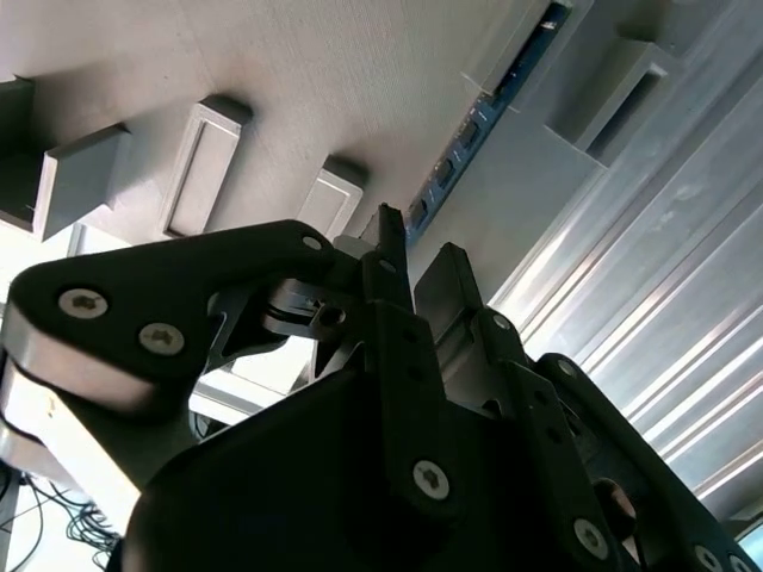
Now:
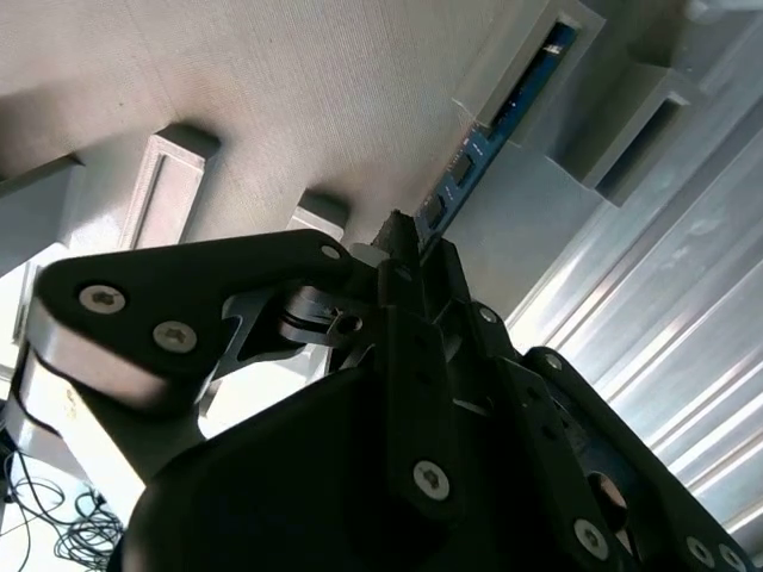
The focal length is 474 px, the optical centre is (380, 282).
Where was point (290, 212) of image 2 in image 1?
[314, 175]
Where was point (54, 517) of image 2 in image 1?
[67, 499]
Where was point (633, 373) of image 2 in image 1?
[625, 331]
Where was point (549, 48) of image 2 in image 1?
[545, 24]
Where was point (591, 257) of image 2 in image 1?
[586, 220]
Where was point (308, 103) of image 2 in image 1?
[332, 76]
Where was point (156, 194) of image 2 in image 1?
[196, 159]
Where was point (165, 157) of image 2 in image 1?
[205, 124]
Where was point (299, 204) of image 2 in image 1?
[323, 167]
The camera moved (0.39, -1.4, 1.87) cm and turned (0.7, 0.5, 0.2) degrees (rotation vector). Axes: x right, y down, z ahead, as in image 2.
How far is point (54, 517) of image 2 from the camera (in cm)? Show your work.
In image 1: (67, 499)
Lens distortion: small
Corrected for the turn = (67, 499) rotated by (-0.7, -0.5, -0.2) degrees = (60, 508)
Disparity in y = 508 - 517 = -9 px, too small to triangulate
Depth ≈ 139.2 cm
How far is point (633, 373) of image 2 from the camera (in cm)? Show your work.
In image 1: (625, 331)
Lens distortion: small
Corrected for the turn = (625, 331) rotated by (-0.7, -0.5, -0.2) degrees = (620, 336)
Disparity in y = 336 - 373 = -37 px
Pixels from centre = 336 - 282 = 54 px
Depth = (focal length × move down - pixels from centre × move ahead) / disparity = (474 × (-1.4) - 54 × 1.87) / (-37) = (-663.6 - 100.98) / (-37) = -764.58 / (-37) = 20.7 cm
